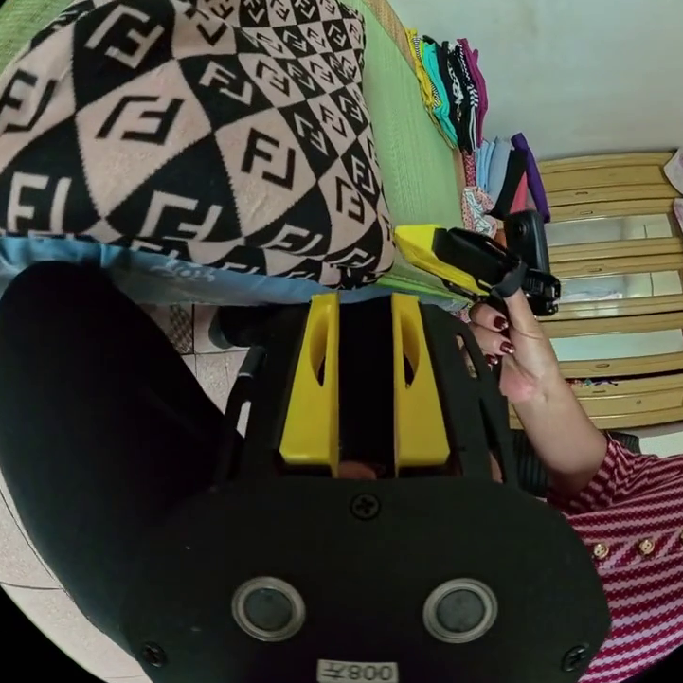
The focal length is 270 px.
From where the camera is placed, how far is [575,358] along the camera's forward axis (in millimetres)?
1291

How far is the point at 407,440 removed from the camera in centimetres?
6.8

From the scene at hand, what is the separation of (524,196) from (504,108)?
1.678 ft

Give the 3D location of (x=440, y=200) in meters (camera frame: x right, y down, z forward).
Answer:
(0.281, -0.402, 0.655)

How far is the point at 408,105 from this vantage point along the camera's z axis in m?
0.497

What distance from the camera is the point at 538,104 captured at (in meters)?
0.756

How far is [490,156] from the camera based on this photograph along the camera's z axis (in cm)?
102.2

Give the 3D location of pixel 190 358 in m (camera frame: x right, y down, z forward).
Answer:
(-0.418, 0.057, 0.678)

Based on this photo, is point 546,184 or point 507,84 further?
point 546,184

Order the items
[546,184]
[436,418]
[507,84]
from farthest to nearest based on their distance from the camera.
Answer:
[546,184], [507,84], [436,418]

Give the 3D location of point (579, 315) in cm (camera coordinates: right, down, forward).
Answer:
(152.3, -11.2, 126.7)

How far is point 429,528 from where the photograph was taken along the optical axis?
0.152 ft

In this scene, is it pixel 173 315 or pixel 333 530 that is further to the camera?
pixel 173 315

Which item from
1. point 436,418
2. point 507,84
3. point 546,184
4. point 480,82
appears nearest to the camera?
point 436,418

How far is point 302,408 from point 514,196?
5.163 ft

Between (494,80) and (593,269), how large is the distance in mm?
1292

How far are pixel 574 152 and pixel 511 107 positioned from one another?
0.697 meters

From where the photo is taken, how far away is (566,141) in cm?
95.5

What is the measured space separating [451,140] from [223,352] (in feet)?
3.645

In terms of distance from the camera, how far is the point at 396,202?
0.404 metres

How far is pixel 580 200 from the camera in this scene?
1.108 m

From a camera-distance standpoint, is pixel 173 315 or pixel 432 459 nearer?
pixel 432 459

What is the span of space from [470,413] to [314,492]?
0.160 feet
